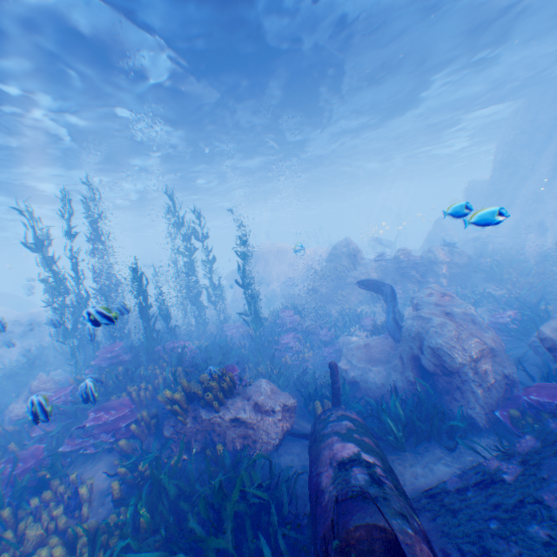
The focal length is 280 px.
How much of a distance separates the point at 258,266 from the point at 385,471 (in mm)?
23735

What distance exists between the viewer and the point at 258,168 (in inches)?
1048

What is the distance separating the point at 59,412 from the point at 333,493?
8635mm

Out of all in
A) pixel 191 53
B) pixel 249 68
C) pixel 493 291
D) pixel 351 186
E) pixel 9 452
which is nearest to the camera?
pixel 9 452

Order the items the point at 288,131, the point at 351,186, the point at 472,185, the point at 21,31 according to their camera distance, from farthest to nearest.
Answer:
the point at 351,186
the point at 472,185
the point at 288,131
the point at 21,31

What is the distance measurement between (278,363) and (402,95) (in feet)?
57.8

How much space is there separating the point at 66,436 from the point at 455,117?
30.2 meters

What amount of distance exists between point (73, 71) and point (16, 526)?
14231 millimetres

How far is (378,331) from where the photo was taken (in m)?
11.8

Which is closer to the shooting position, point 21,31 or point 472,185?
point 21,31

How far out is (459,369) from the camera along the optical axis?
22.3ft

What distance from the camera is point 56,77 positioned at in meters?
11.0

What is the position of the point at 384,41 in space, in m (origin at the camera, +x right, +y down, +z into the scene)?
(4.60, -10.33, 12.12)

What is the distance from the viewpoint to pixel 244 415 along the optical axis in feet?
21.1

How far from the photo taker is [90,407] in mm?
7996

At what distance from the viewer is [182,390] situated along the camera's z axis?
7359mm

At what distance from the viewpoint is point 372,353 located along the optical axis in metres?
9.84

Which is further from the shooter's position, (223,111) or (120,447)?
(223,111)

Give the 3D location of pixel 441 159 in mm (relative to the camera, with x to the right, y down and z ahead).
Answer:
(20947, -15250, 35750)

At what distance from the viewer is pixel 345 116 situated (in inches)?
737

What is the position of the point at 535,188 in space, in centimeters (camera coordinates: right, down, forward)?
(2024, -709, 2192)

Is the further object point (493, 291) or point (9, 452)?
point (493, 291)

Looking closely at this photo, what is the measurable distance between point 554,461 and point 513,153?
27437mm
